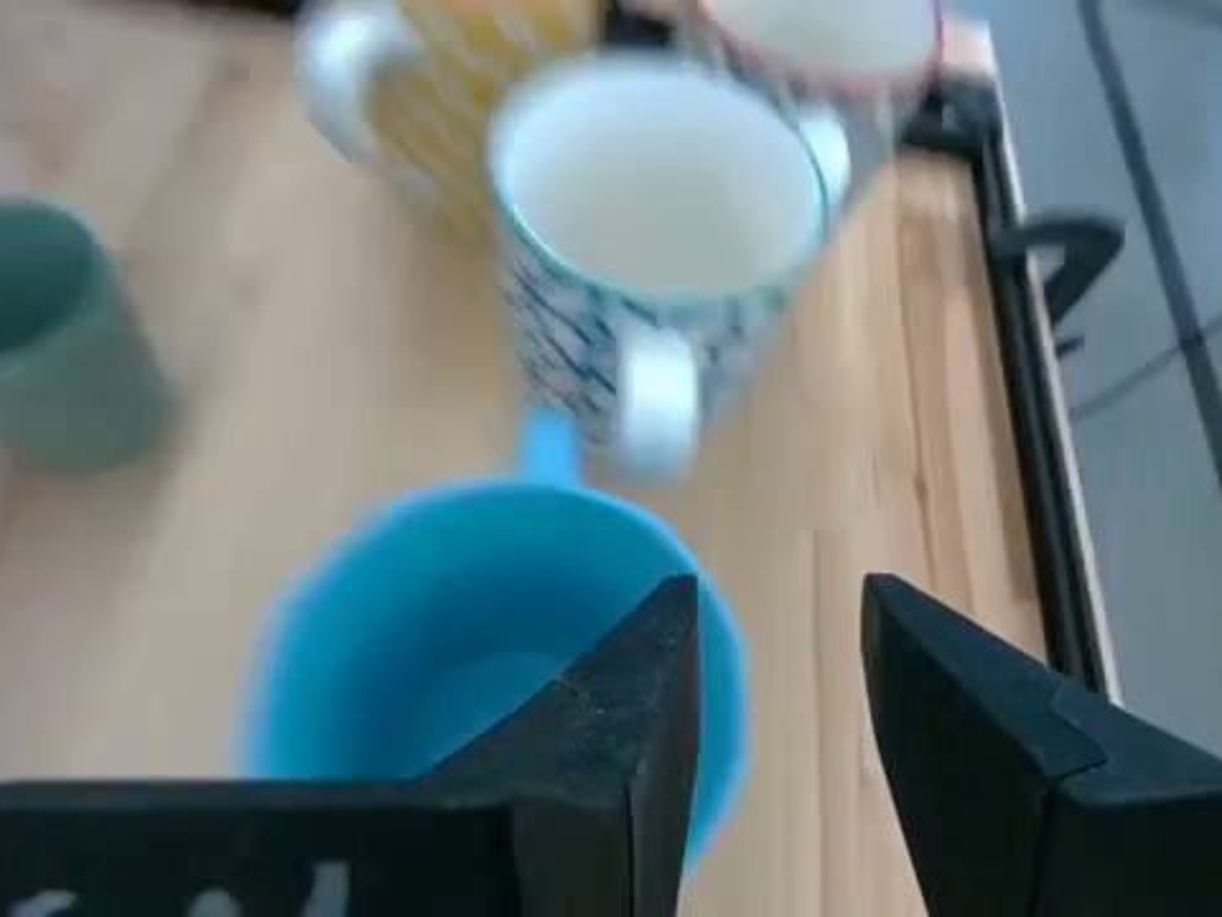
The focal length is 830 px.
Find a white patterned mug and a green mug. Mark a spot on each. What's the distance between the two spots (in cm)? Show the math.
White patterned mug: pixel (670, 189), depth ~ 21.8 cm
Green mug: pixel (31, 360), depth ~ 31.3 cm
Offset in the image plane ~ 25.1 cm
Depth offset = 31.3 - 21.8 = 9.5 cm
Total distance = sqrt(offset in the image plane**2 + depth offset**2) = sqrt(25.1**2 + 9.5**2) = 26.8 cm
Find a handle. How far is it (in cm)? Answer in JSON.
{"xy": [1088, 238], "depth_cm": 57.3}
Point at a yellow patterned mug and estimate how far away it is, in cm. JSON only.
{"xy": [408, 62], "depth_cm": 24.4}
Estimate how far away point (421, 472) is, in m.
0.426
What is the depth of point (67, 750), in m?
0.337
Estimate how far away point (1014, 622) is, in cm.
46.0
